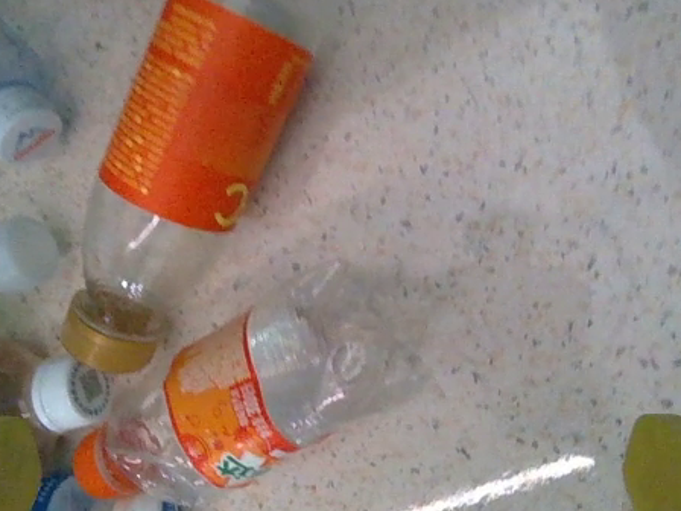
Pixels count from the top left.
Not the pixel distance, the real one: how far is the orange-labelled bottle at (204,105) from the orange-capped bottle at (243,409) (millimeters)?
In the real scene, the orange-labelled bottle at (204,105) and the orange-capped bottle at (243,409) are separated by 104 millimeters, point to point.
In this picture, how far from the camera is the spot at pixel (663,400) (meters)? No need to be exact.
The camera sees the spot at pixel (663,400) at a depth of 0.22 meters.
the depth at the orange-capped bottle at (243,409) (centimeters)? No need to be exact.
Seen from the camera, the orange-capped bottle at (243,409) lies at a depth of 20 centimeters.
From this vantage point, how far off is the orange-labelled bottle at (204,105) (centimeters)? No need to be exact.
The camera sees the orange-labelled bottle at (204,105) at a depth of 20 centimeters.
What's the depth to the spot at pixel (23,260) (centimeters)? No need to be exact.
The camera is separated from the spot at pixel (23,260) by 25 centimeters.
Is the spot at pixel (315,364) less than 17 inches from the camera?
yes
